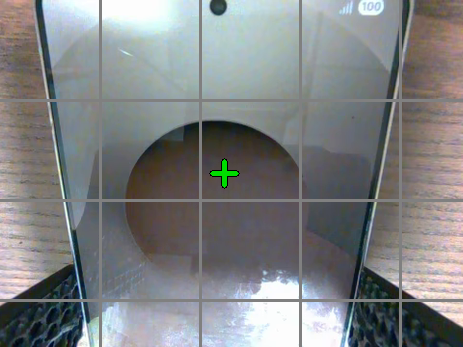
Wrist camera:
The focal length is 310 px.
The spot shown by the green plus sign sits 0.082 metres from the camera.
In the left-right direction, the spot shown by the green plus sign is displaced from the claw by 0.003 metres right.
